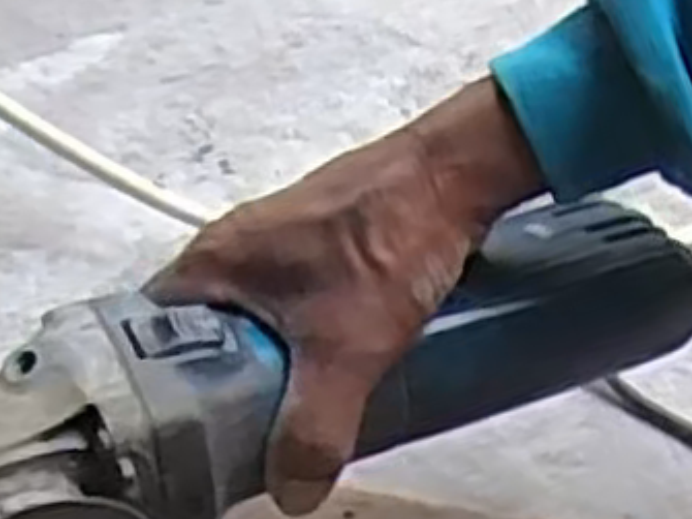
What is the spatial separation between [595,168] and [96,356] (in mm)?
159

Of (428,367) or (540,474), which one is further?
(540,474)

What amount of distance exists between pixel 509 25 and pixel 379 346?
35.4 centimetres

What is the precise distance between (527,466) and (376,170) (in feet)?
0.646

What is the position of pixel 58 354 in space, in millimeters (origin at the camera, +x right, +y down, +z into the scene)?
(-85, 28, 435)

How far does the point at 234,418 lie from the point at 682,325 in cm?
16.6

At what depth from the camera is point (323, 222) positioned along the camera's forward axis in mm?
444

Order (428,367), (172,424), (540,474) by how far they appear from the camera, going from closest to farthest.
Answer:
(172,424)
(428,367)
(540,474)

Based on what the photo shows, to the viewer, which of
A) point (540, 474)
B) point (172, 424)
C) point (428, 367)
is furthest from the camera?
point (540, 474)

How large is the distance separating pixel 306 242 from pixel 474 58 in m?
0.315

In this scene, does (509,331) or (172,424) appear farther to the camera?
(509,331)

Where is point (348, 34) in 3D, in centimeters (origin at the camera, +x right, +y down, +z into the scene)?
(0.1, -11.5, 74.8)

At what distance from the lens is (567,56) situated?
1.408ft

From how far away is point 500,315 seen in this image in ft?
1.584

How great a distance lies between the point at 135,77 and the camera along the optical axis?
0.718 m

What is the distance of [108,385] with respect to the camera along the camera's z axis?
1.402 ft

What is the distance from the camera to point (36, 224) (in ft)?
2.159

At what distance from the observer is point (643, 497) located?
1.923 feet

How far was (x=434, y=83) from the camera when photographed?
726 mm

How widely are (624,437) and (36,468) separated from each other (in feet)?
0.890

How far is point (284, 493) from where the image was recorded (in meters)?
0.447

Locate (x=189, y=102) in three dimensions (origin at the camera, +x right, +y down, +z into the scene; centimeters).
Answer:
(-7.6, -7.6, 70.6)
